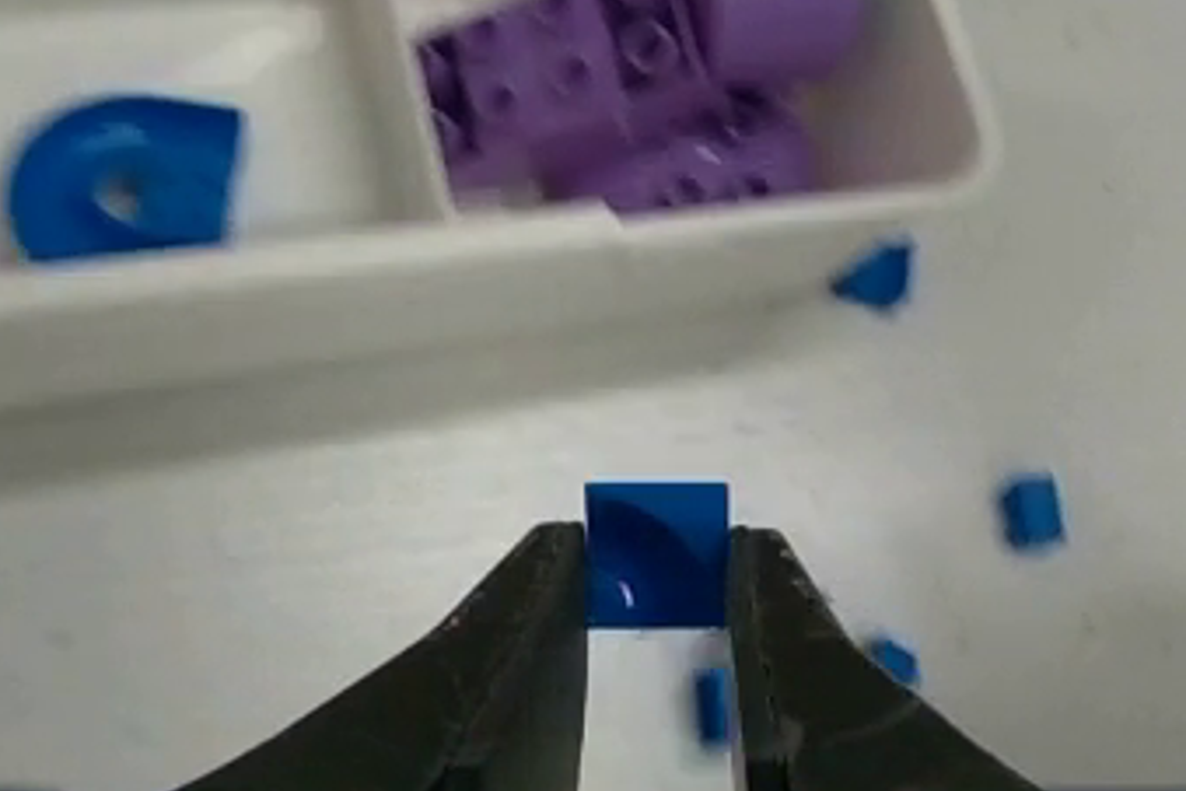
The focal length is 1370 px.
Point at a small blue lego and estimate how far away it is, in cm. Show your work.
Pixel: (652, 540)
Opposite edges: (657, 484), (657, 628)
Size in pixels = 628 − 484 = 144 px
Actual size ≈ 1.5 cm
Distance = focal length × actual size ÷ size in pixels = 1370 × 1.5 ÷ 144 = 14.3 cm
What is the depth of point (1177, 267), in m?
0.354
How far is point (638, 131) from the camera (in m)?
0.275
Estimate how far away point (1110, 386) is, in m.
0.335
